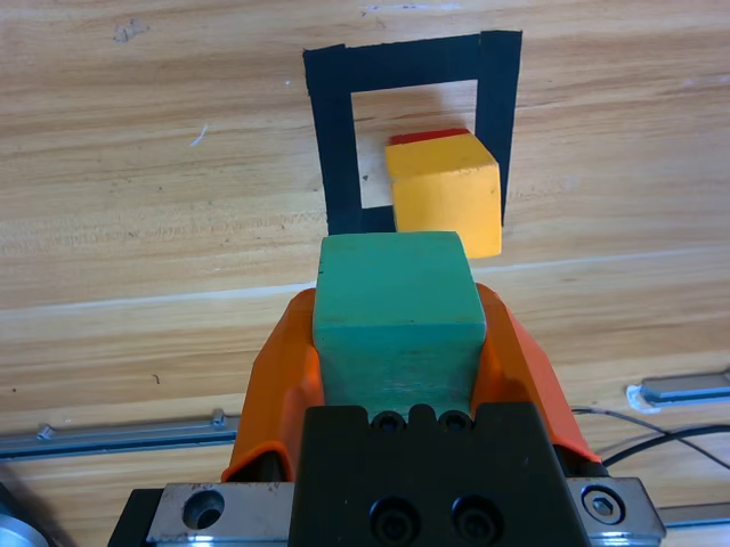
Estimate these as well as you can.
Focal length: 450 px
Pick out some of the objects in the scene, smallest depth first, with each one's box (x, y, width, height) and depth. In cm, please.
- yellow block: [386, 133, 116, 125], 16.2 cm
- red block: [390, 128, 80, 17], 23.3 cm
- metal rail: [639, 368, 91, 39], 33.2 cm
- metal rail: [0, 409, 240, 54], 33.9 cm
- metal rail: [658, 501, 72, 28], 44.6 cm

